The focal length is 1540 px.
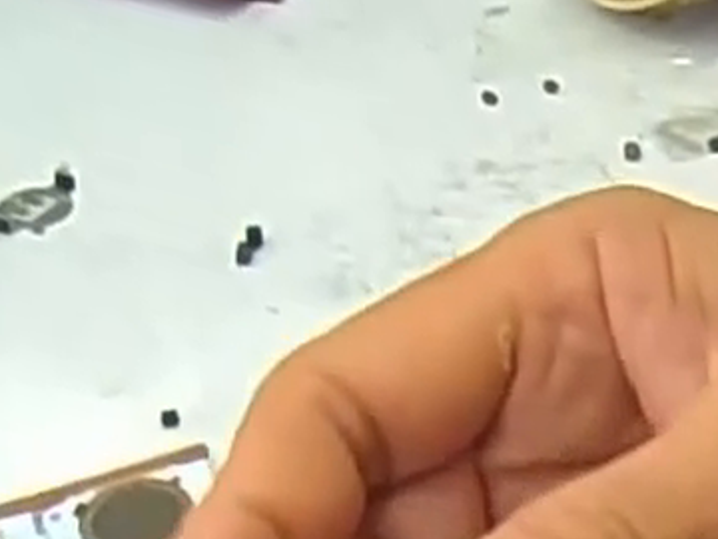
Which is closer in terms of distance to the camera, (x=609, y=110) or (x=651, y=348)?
(x=651, y=348)

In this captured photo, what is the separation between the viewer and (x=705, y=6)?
0.41m

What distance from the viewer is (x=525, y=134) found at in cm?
36.7

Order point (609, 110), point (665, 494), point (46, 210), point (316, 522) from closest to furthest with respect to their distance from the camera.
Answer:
point (665, 494) < point (316, 522) < point (46, 210) < point (609, 110)

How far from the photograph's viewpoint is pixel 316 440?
19.8 centimetres

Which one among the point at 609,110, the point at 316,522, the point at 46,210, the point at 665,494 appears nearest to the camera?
the point at 665,494

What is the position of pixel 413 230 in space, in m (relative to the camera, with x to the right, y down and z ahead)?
(0.012, -0.008, 0.335)

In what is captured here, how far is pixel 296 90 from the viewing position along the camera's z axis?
0.39 m

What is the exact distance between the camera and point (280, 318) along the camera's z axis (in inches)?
12.27

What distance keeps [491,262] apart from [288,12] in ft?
0.75

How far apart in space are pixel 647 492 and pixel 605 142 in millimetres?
201

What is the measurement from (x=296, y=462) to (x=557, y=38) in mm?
243

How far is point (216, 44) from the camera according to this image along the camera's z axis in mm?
402

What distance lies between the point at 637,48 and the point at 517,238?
20.9 centimetres

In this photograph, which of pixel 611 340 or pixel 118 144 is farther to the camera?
pixel 118 144

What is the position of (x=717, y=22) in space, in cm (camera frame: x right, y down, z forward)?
(9.7, -6.7, 40.9)

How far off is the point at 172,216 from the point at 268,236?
0.071 feet

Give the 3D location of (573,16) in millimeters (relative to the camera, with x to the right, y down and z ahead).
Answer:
(60, -71, 428)

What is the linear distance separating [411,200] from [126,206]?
6.2 centimetres

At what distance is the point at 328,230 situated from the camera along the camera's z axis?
33.6cm

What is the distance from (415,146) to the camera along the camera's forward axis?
36.3 centimetres

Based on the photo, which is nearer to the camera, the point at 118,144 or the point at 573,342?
the point at 573,342

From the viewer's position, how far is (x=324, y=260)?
328 mm
